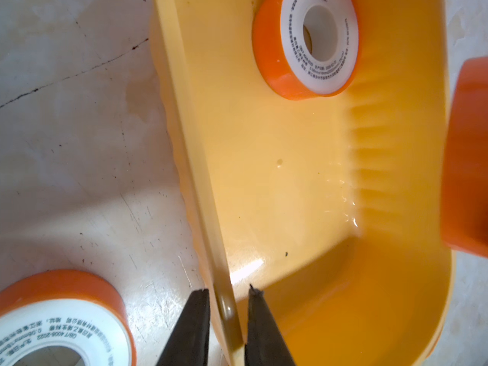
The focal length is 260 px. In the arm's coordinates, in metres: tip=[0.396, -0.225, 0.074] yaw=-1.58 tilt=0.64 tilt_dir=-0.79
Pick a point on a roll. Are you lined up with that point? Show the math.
Roll: at (286, 22)
Going straight down, the gripper lands at: (222, 307)
Gap right in the picture ≈ 0.054 m
Gap up in the picture ≈ 0.121 m
Picture right, in the arm's axes = (cos(yaw), sin(yaw)) = (cos(-1.58), sin(-1.58)) = (-0.009, -1.000)
Picture up, in the arm's axes = (-sin(yaw), cos(yaw)) = (1.000, -0.009)
Move = gap right × picture right + gap up × picture up = 0.054 × (-0.009, -1.000) + 0.121 × (1.000, -0.009) = (0.121, -0.055) m
New position = tip + move = (0.396, -0.225) + (0.121, -0.055) = (0.517, -0.280) m
Length of the move = √(0.121² + (-0.055)²) = 0.133 m
Lined up (within 0.02 m)? 0.133 ≥ 0.02, so no
